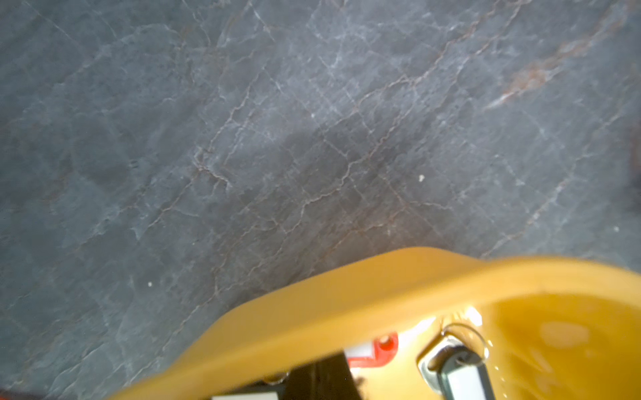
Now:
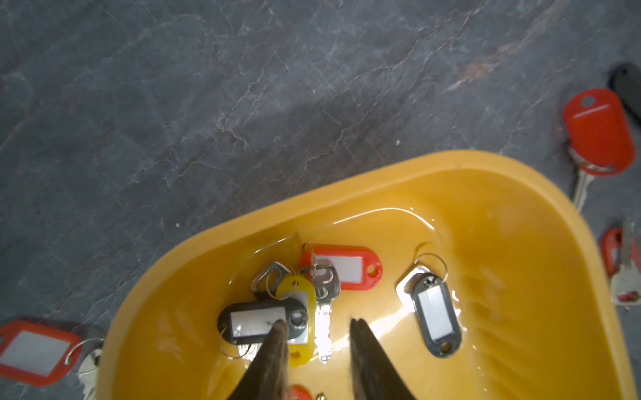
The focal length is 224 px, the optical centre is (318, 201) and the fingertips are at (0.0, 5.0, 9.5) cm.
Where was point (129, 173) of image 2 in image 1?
[91, 223]
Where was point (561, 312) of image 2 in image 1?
out of view
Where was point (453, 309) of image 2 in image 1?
[494, 395]
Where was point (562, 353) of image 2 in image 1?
out of view
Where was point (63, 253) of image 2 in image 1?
[22, 317]
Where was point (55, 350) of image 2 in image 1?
out of view
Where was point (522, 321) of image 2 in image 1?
out of view
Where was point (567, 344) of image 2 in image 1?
out of view
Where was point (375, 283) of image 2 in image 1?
[390, 357]
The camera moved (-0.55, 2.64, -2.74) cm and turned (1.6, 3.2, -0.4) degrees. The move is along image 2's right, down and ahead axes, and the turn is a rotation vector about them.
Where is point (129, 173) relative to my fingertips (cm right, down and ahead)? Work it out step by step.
Match in image 1: (91, 223)
Lens distortion: small
With the camera's turn undone = (91, 223) rotated by (-1.6, -3.2, 0.4) degrees = (63, 229)
Parallax in x = 63 − 129 = -66 px
Pixels from centre = 63 − 318 = -255 px
Depth = (focal length × move right − pixels from centre × move ahead) ÷ parallax = (224 × (-0.55) − (-255) × (-2.74)) ÷ (-66) = (-123.2 − 698.7) ÷ (-66) = -821.9 ÷ (-66) = 12.5 cm
Right of the camera = (x − centre x) × depth ÷ focal length = (129 − 318) × 12.5 ÷ 224 = -10.5 cm
Down from the camera = (y − centre y) × depth ÷ focal length = (173 − 201) × 12.5 ÷ 224 = -1.6 cm
Offset = (right, down, depth) − fingertips = (-10.5, -1.6, 12.5) − (0.0, 5.0, 9.5) = (-10.5, -6.6, 3.0) cm
Between the fingers? no
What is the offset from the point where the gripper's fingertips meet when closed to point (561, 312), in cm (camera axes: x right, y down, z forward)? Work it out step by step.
Match in image 1: out of view, so can't triangulate
Depth by eye ≈ 8.9 cm
Right of the camera ≈ 9.7 cm
Down from the camera ≈ 4.2 cm
Offset = (right, down, depth) − fingertips = (9.7, 4.2, 8.9) − (0.0, 5.0, 9.5) = (9.7, -0.8, -0.6) cm
Between the fingers? no
